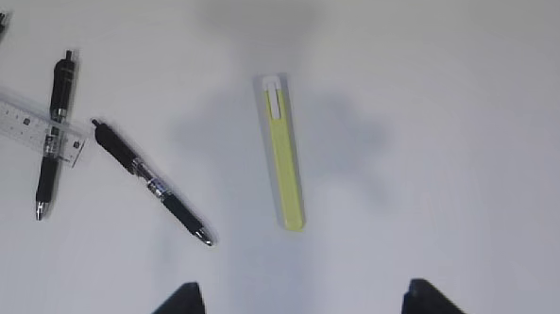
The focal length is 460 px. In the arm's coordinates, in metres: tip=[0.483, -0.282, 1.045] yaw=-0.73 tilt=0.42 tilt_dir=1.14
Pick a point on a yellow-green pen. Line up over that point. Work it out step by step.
Yellow-green pen: pixel (281, 144)
Spot straight below the gripper: (334, 219)
Gap right in the image ≈ -0.042 m
Gap up in the image ≈ 0.060 m
Image right, in the arm's axes = (cos(yaw), sin(yaw)) = (cos(-0.73), sin(-0.73)) = (0.745, -0.667)
Image up, in the arm's axes = (-sin(yaw), cos(yaw)) = (0.667, 0.745)
Move = gap right * image right + gap up * image up = -0.042 * (0.745, -0.667) + 0.060 * (0.667, 0.745) = (0.009, 0.073) m
Target = tip + move = (0.483, -0.282) + (0.009, 0.073) = (0.492, -0.209) m
Length of the move = sqrt(0.009^2 + 0.073^2) = 0.074 m
Lined up to begin with (within 0.02 m)? 0.074 >= 0.02, so no
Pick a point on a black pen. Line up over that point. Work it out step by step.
Black pen: pixel (108, 139)
Spot straight below the gripper: (334, 219)
Gap right in the image ≈ -0.189 m
Gap up in the image ≈ 0.067 m
Image right, in the arm's axes = (cos(yaw), sin(yaw)) = (cos(-0.73), sin(-0.73)) = (0.745, -0.667)
Image up, in the arm's axes = (-sin(yaw), cos(yaw)) = (0.667, 0.745)
Move = gap right * image right + gap up * image up = -0.189 * (0.745, -0.667) + 0.067 * (0.667, 0.745) = (-0.096, 0.176) m
Target = tip + move = (0.483, -0.282) + (-0.096, 0.176) = (0.387, -0.106) m
Length of the move = sqrt((-0.096)^2 + 0.176^2) = 0.200 m
Lined up to begin with (within 0.02 m)? 0.200 >= 0.02, so no
